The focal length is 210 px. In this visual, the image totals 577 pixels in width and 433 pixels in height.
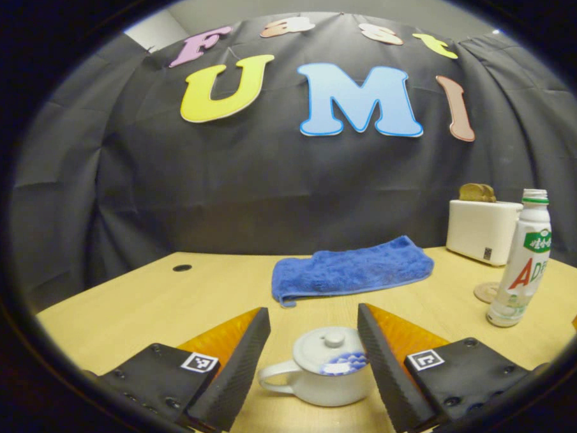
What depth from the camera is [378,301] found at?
0.977 ft

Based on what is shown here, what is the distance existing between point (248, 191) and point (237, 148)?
0.150 meters

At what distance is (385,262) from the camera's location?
38.3cm

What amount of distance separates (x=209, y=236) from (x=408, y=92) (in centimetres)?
84.3

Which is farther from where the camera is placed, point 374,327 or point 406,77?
point 406,77

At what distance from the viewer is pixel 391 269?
0.361 metres

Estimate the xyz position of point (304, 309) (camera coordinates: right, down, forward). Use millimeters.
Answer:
(23, 172, 306)

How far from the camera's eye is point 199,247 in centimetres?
65.0

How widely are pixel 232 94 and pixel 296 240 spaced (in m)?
0.571

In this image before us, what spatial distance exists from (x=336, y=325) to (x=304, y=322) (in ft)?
0.157

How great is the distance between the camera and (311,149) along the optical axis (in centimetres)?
54.1

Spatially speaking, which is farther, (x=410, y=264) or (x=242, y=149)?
(x=242, y=149)

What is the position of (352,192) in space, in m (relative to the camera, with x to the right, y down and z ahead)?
(0.174, -0.075, 0.542)

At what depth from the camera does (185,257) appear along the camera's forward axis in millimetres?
649

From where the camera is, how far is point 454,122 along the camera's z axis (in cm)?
45.3

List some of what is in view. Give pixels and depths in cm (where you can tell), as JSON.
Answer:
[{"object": "white water bottle", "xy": [521, 259]}, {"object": "small white teapot", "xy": [322, 376], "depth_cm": 9.6}, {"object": "white toaster", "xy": [482, 229], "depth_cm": 32.4}, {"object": "table", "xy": [156, 306], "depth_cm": 30.3}, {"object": "folded blue towel", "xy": [350, 270], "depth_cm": 38.0}, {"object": "round coaster", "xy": [486, 292]}]

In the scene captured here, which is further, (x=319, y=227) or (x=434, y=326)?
(x=319, y=227)

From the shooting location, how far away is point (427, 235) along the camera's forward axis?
20.65 inches
